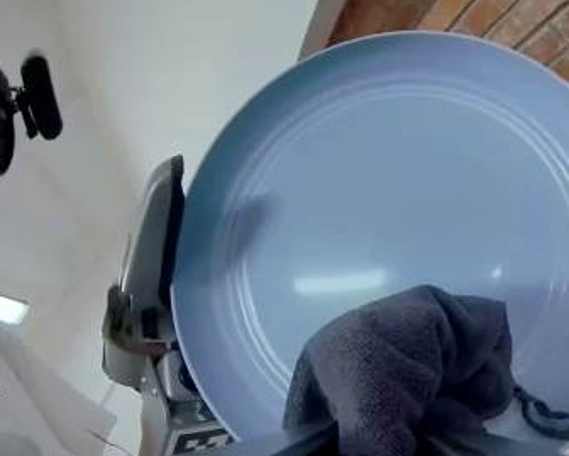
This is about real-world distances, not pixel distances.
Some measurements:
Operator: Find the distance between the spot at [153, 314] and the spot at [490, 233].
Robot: 214mm
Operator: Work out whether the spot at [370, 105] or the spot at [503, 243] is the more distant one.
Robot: the spot at [370, 105]
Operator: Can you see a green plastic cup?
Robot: no
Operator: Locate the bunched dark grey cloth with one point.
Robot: [400, 409]
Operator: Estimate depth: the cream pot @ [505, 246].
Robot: No cream pot in view, so I can't say.
